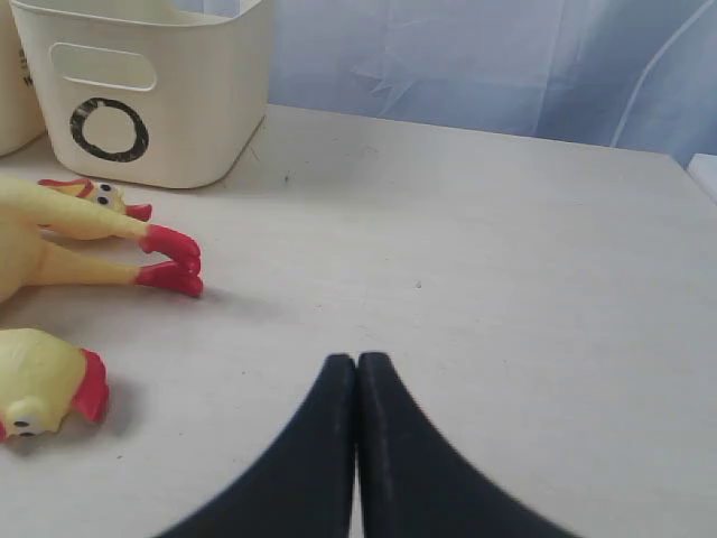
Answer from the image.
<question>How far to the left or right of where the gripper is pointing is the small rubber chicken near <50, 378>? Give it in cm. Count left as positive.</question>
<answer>+15.0</answer>
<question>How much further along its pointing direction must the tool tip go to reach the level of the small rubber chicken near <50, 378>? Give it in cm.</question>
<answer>13.7</answer>
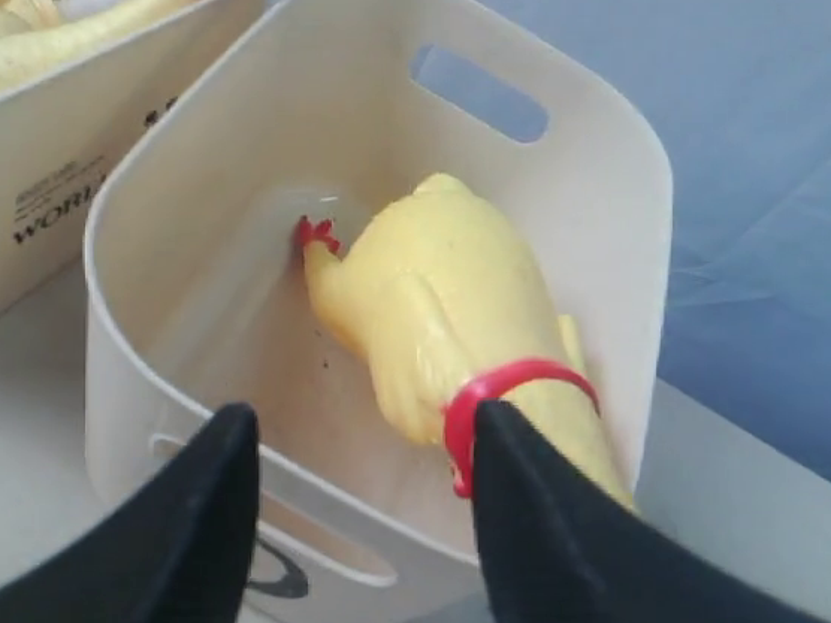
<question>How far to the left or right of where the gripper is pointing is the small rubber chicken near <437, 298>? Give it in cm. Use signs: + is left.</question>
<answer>-2.5</answer>
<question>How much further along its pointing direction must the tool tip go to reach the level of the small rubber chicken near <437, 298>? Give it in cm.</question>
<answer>11.6</answer>
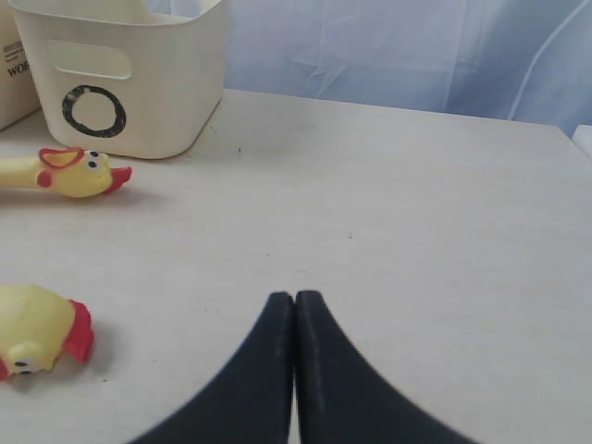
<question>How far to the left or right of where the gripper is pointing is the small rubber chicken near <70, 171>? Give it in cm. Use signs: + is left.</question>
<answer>+18.8</answer>
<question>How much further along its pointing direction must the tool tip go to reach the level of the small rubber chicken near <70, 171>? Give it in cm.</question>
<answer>27.9</answer>
